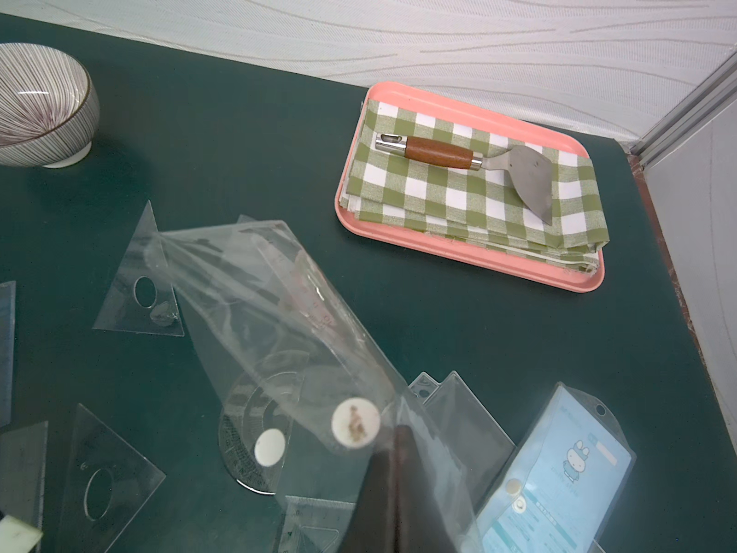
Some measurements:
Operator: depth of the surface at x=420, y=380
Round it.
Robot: 28 centimeters
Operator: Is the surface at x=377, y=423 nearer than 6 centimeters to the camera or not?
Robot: no
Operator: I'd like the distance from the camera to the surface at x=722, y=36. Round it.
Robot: 32 centimeters
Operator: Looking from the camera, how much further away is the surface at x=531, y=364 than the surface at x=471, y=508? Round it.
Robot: 5 centimeters
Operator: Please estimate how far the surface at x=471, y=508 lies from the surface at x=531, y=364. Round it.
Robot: 13 centimeters
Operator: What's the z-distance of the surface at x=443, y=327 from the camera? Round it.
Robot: 31 centimeters
